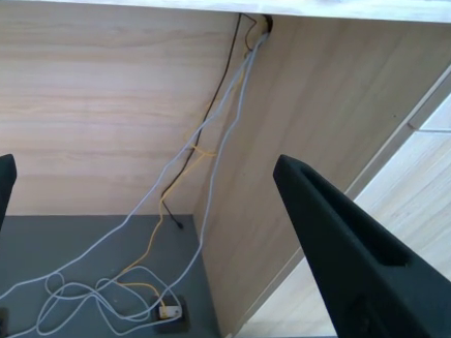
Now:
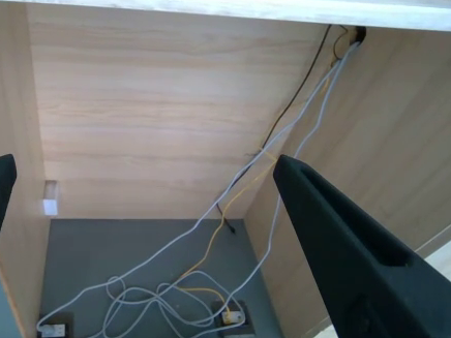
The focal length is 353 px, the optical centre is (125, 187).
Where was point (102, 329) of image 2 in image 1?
[36, 324]
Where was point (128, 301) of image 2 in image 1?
[65, 296]
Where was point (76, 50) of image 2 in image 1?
out of view
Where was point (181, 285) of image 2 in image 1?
[121, 281]
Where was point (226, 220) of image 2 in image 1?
[172, 216]
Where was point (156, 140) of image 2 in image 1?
[88, 134]
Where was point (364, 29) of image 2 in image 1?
[271, 20]
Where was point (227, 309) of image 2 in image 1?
[161, 303]
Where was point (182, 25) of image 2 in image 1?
[91, 18]
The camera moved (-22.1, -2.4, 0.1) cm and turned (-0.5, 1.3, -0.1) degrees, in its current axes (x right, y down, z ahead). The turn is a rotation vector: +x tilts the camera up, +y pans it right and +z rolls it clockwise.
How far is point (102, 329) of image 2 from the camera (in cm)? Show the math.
In image 1: (36, 324)
Lens distortion: small
Without the rotation = (36, 324) rotated by (0.5, -1.3, 0.1) degrees = (28, 321)
Shift in x = 28 − 102 = -74 px
Pixels from centre = 28 − 125 = -97 px
Depth = (focal length × move right − pixels from centre × move ahead) / shift = (353 × (-22.1) − (-97) × 0.1) / (-74) = (-7801.3 − (-9.7)) / (-74) = -7791.6 / (-74) = 105.3 cm
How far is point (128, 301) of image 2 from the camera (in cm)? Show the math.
In image 1: (65, 296)
Lens distortion: small
Without the rotation = (65, 296) rotated by (0.5, -1.3, 0.1) degrees = (57, 293)
Shift in x = 57 − 128 = -71 px
Pixels from centre = 57 − 125 = -68 px
Depth = (focal length × move right − pixels from centre × move ahead) / shift = (353 × (-22.1) − (-68) × 0.1) / (-71) = (-7801.3 − (-6.8)) / (-71) = -7794.5 / (-71) = 109.8 cm
